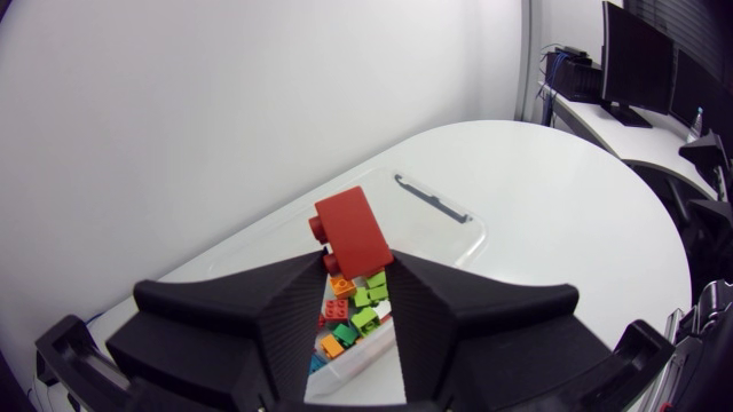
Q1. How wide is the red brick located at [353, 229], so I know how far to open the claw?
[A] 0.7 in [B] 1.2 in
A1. A

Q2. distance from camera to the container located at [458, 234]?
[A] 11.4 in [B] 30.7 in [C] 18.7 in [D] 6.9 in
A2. A

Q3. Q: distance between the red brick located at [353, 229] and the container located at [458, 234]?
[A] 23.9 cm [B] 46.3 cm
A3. A

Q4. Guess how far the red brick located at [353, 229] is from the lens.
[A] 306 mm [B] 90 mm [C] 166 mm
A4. B

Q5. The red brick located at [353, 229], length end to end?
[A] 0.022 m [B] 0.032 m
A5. B

